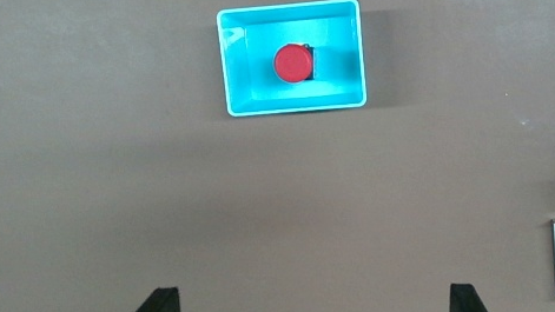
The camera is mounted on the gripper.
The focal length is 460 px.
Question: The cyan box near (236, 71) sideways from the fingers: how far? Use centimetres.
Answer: Just about 11.1 centimetres left.

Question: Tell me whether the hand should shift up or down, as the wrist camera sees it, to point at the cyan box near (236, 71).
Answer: It has to go up to point at the cyan box near (236, 71).

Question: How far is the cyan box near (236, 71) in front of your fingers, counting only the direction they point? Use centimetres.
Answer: Roughly 34.3 centimetres ahead of the tips.

